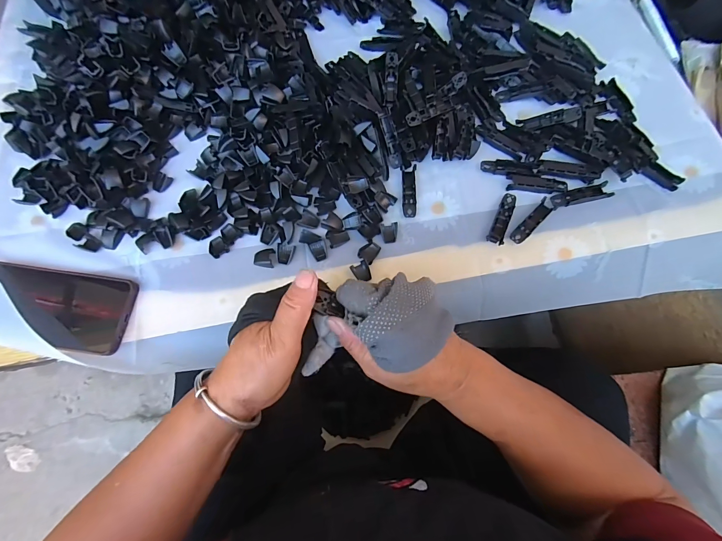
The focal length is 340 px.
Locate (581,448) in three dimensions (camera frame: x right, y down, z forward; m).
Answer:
(0.176, 0.142, 0.272)

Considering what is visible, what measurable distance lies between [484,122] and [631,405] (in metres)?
0.424

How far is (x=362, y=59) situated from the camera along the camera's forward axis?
443 millimetres

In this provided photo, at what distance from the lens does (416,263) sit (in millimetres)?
366

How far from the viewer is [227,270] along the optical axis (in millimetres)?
366

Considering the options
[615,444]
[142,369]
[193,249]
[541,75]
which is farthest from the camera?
[541,75]

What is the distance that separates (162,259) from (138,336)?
0.083 meters

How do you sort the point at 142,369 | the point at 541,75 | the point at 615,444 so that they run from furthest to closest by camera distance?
the point at 541,75 → the point at 142,369 → the point at 615,444

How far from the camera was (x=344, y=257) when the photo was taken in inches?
14.39

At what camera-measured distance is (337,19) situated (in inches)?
18.89

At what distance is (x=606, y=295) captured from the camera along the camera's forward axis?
375 millimetres

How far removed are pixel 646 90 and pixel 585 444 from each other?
1.422ft

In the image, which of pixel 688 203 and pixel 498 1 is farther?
pixel 498 1

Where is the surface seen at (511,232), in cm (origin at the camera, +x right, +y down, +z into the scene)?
(15.9, -4.0, 36.2)

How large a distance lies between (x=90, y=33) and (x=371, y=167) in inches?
14.43

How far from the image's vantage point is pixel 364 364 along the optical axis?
26.7 centimetres

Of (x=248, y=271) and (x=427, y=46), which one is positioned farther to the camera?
(x=427, y=46)

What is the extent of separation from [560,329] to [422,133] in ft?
2.236

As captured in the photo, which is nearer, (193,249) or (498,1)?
(193,249)

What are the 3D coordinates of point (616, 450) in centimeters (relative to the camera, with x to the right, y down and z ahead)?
(21.2, 14.9, 28.3)

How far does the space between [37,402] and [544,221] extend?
105.4 centimetres

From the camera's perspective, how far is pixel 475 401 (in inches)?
10.49

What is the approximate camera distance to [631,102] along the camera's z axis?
41.5 centimetres
